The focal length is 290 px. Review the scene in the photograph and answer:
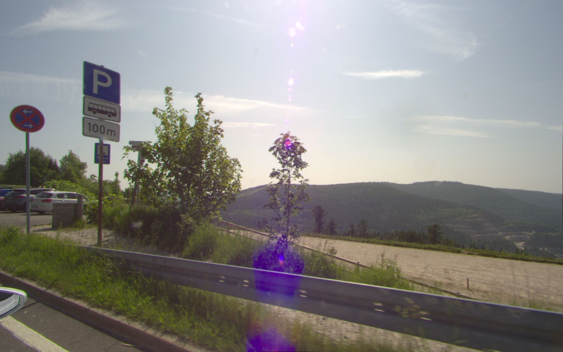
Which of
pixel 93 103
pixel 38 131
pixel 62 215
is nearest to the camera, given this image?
pixel 93 103

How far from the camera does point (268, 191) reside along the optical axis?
925 centimetres

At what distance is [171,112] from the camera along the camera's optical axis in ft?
31.9

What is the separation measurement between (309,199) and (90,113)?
18.9ft

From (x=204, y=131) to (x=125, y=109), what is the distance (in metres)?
4.21

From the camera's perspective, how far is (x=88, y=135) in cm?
476

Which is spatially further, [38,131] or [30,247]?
[38,131]

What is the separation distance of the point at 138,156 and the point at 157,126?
119 cm

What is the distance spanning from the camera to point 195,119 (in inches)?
396

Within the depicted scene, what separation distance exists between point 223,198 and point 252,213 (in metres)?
4.60

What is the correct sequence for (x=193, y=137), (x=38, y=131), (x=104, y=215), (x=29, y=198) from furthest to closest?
1. (x=29, y=198)
2. (x=104, y=215)
3. (x=193, y=137)
4. (x=38, y=131)

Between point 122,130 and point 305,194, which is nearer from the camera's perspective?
point 122,130

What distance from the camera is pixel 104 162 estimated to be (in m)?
13.0

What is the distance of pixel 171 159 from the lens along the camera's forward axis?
8.94 metres

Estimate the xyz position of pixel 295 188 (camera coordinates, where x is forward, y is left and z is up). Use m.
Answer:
(8.59, -0.39, -0.21)

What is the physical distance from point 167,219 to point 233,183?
2857mm

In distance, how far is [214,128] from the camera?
1020 centimetres

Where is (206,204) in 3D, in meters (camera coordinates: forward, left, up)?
(9.37, 2.44, -0.71)

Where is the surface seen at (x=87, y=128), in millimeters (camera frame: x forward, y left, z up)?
(4790, 3228, 839)

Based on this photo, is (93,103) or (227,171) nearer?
(93,103)

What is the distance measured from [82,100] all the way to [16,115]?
2.94 m

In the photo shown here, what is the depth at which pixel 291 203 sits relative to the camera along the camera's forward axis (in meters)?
8.16

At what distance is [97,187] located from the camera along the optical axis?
38257mm
